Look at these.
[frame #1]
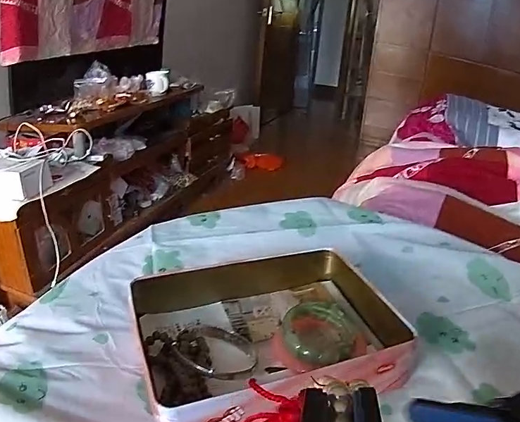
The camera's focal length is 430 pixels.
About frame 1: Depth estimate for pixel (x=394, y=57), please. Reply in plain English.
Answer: Maybe 297 centimetres.
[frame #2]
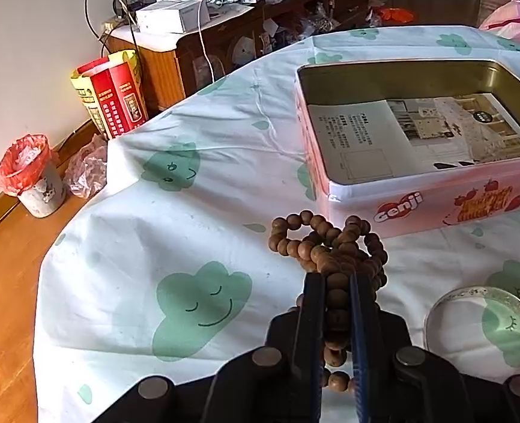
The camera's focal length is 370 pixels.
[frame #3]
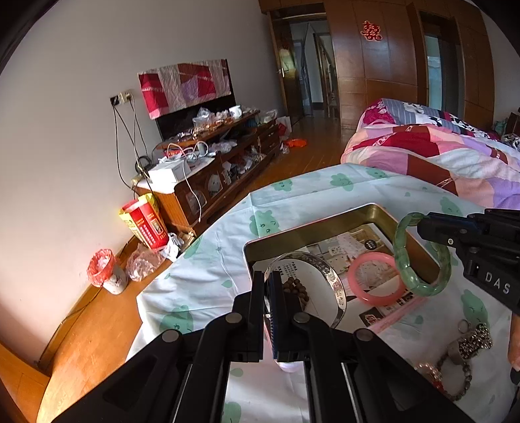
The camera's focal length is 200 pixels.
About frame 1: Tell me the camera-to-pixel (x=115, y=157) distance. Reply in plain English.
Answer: 149 centimetres from the camera.
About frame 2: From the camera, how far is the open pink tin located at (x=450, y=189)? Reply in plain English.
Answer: About 19 centimetres from the camera.
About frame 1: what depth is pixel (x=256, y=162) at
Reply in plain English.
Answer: The depth is 257 centimetres.
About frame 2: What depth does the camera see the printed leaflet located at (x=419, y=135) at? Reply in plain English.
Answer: Roughly 28 centimetres from the viewpoint.
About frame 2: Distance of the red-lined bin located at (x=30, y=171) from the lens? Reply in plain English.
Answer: 104 centimetres, roughly.
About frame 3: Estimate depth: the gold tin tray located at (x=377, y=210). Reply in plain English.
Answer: Close to 26 centimetres.
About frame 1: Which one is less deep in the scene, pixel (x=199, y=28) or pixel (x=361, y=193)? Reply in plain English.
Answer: Should be pixel (x=361, y=193).
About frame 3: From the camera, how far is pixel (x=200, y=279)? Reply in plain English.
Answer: It's about 25 centimetres away.
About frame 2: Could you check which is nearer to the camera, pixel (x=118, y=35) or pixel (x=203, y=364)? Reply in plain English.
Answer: The nearer one is pixel (x=203, y=364).
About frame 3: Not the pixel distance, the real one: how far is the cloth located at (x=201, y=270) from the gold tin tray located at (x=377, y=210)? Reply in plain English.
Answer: approx 26 centimetres
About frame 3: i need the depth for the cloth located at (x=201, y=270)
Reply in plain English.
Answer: About 27 centimetres.
